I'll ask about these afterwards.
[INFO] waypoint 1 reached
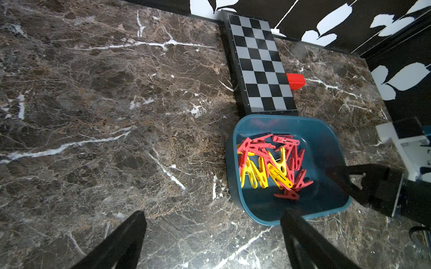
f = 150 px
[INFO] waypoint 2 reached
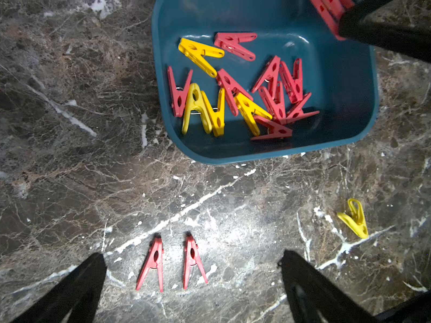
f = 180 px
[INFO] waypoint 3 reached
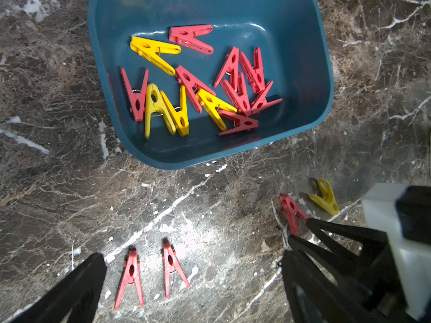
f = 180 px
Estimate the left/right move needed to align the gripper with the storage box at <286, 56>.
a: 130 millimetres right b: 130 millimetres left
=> a
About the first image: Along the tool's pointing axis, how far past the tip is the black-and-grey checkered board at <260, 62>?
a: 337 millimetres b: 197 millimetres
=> a
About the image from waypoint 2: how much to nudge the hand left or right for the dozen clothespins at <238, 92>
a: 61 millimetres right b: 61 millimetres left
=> a
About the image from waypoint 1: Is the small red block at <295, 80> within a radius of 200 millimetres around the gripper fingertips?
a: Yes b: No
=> b
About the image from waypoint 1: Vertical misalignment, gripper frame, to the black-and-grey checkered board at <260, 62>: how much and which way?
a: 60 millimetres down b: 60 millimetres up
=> b
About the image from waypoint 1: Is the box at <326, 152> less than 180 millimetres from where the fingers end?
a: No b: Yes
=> a
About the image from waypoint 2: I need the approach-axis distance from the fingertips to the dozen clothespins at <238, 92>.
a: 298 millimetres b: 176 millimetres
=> b
